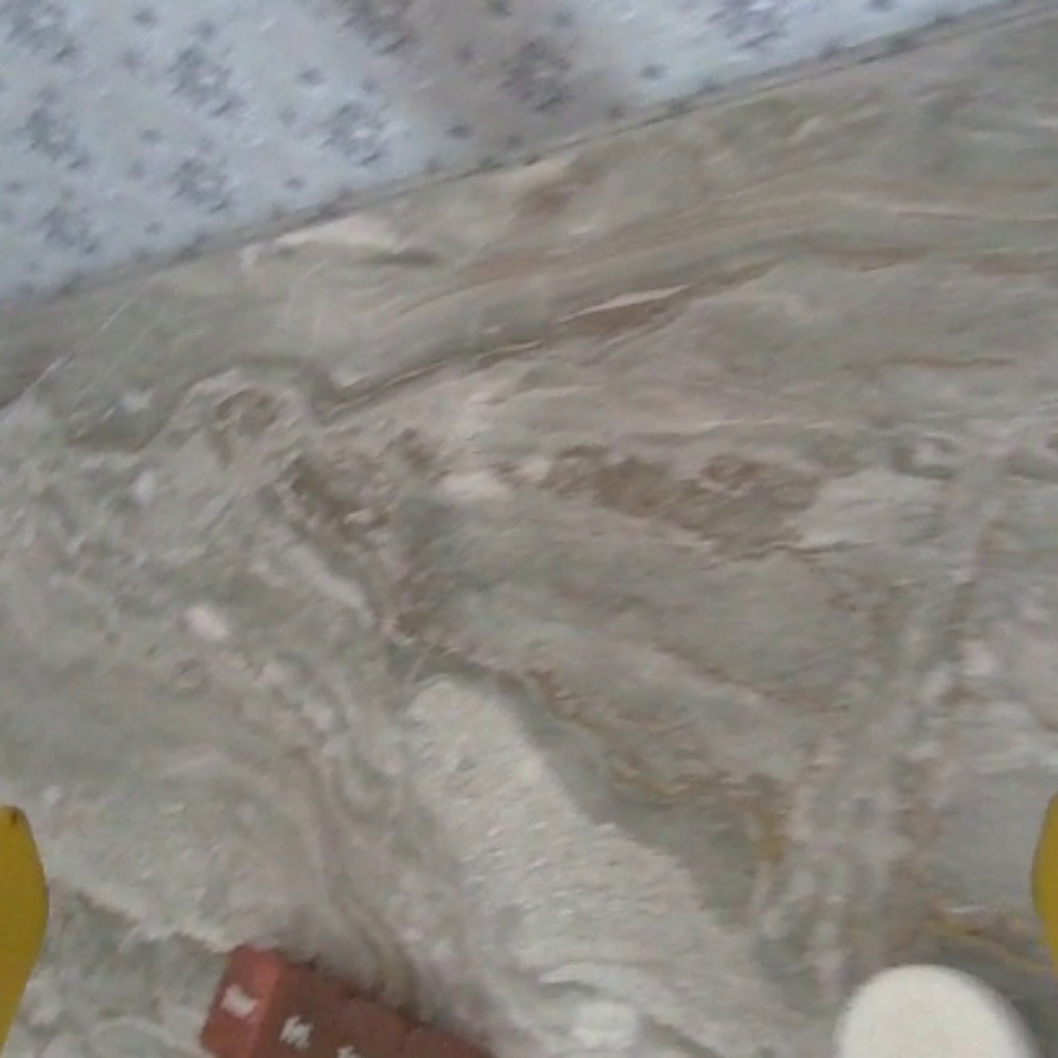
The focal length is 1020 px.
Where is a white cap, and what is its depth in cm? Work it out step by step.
Pixel: (924, 1025)
Opposite edges: (838, 1024), (1022, 1024)
Apparent size = 1022 - 838 = 184 px
Actual size: about 4.1 cm
Depth = focal length * actual size / apparent size = 1020 * 4.1 / 184 = 22.7 cm
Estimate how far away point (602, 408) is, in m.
0.463
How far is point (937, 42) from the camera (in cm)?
47.6
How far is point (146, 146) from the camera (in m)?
0.606
